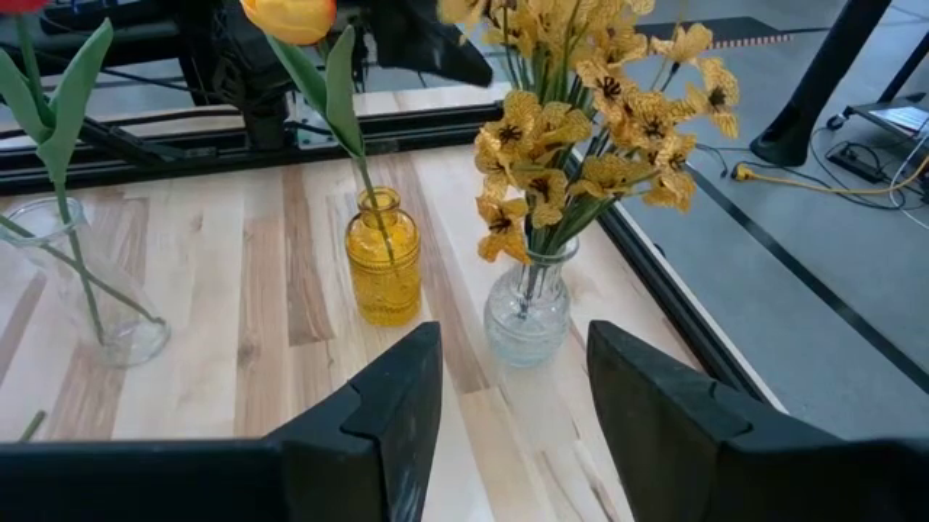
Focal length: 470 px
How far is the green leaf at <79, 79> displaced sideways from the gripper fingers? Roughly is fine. For the green leaf at <79, 79>: 232 millimeters left.
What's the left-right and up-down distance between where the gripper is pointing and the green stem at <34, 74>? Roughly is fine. Jog 241 millimeters left and 63 millimeters up.
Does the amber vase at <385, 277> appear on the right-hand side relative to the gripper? No.
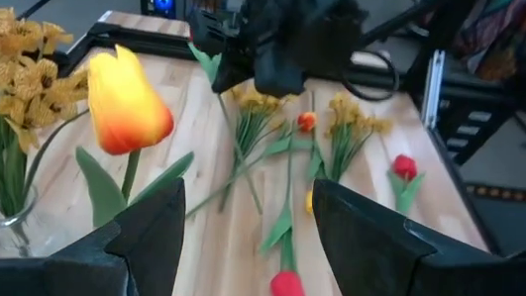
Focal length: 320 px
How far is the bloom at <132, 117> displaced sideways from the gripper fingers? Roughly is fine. For the bloom at <132, 117>: 45 millimeters left.
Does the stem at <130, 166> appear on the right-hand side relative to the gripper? No.
